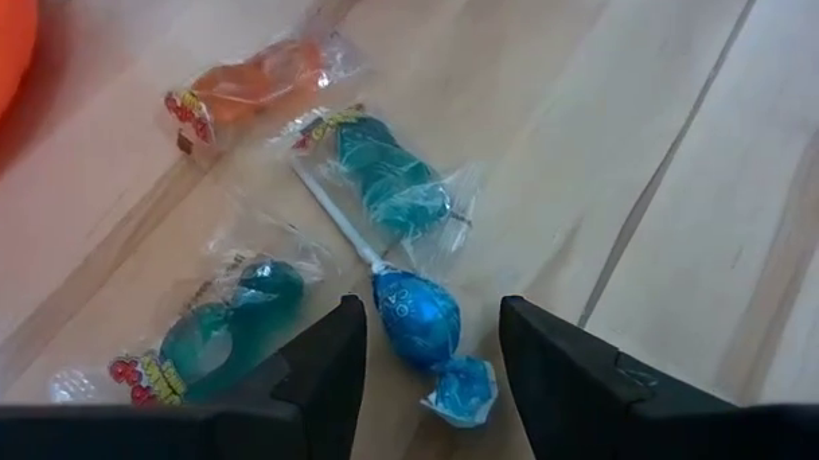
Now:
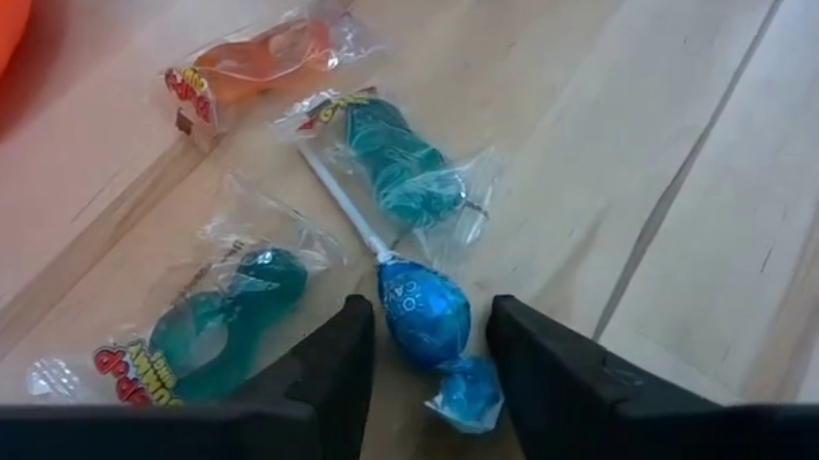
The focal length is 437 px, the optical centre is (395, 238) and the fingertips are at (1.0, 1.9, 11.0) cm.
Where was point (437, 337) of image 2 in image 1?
[429, 340]
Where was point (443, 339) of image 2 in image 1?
[435, 342]
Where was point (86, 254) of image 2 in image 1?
[98, 271]
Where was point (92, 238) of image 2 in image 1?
[103, 256]
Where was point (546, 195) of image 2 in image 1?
[526, 204]
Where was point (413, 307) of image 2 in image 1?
[406, 313]
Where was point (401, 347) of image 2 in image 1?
[397, 351]
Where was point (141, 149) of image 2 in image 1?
[145, 169]
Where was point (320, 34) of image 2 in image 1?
[311, 54]
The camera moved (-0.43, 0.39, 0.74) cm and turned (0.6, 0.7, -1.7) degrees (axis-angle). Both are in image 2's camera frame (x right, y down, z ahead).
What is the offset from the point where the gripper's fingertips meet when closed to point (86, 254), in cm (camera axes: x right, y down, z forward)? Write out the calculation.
In image 1: (98, 271)
Lens distortion: small
Without the rotation = (98, 271) rotated by (-0.6, -0.7, 1.7) degrees = (89, 267)
Parallax in y = 267 - 254 = 13 px
Pixels from centre = 267 - 238 = 29 px
Depth = (focal length * move down - pixels from centre * move ahead) / parallax = (437 * 0.39 - 29 * 0.74) / 13 = (170.43 - 21.46) / 13 = 148.97 / 13 = 11.5 cm
Right of the camera = (x - centre x) * depth / focal length = (86 - 395) * 11.5 / 437 = -8.1 cm
Down from the camera = (y - centre y) * depth / focal length = (254 - 238) * 11.5 / 437 = 0.4 cm
Offset = (right, down, depth) - fingertips = (-8.1, 0.4, 11.5) - (1.0, 1.9, 11.0) = (-9.1, -1.5, 0.5) cm
Would the fingertips close on that exact spot? no
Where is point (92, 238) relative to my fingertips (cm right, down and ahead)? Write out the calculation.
In image 1: (103, 256)
Lens distortion: small
Without the rotation = (103, 256) rotated by (-0.6, -0.7, 1.7) degrees = (95, 252)
Parallax in y = 252 - 238 = 14 px
Pixels from centre = 252 - 238 = 14 px
Depth = (focal length * move down - pixels from centre * move ahead) / parallax = (437 * 0.39 - 14 * 0.74) / 14 = (170.43 - 10.36) / 14 = 160.07 / 14 = 11.4 cm
Right of the camera = (x - centre x) * depth / focal length = (92 - 395) * 11.4 / 437 = -7.9 cm
Down from the camera = (y - centre y) * depth / focal length = (238 - 238) * 11.4 / 437 = 0.0 cm
Offset = (right, down, depth) - fingertips = (-7.9, 0.0, 11.4) - (1.0, 1.9, 11.0) = (-8.9, -1.9, 0.4) cm
Would the fingertips close on that exact spot? no
